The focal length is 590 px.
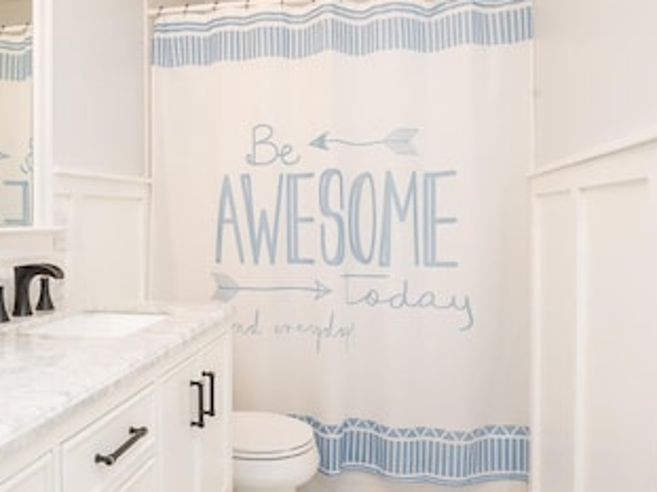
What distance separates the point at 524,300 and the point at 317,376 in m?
0.80

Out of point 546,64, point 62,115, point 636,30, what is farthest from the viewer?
point 546,64

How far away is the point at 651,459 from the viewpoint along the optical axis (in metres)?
1.17

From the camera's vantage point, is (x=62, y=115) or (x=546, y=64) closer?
(x=62, y=115)

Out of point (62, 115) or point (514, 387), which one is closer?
point (62, 115)

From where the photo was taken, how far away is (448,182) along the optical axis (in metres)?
2.28

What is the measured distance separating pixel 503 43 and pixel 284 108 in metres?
0.83

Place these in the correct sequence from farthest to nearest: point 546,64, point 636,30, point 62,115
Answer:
1. point 546,64
2. point 62,115
3. point 636,30

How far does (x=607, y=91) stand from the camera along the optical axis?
142 cm

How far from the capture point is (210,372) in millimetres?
1496

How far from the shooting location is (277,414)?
2.27 meters

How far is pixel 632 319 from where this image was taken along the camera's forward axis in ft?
4.16

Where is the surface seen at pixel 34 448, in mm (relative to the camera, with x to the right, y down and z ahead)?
(-395, 272, 758)

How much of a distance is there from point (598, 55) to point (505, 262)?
957 millimetres

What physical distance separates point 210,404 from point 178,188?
3.73 ft

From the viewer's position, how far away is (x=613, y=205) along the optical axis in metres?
1.39

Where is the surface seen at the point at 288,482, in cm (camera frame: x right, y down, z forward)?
(-14, 74, 191)

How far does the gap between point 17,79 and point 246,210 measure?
1045mm

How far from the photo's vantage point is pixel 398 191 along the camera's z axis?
230 cm

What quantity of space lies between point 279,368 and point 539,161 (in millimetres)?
1207

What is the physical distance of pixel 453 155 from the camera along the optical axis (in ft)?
7.49

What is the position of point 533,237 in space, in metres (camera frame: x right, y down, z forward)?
(0.69, -0.04, 2.20)

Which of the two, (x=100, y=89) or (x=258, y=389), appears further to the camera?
(x=258, y=389)
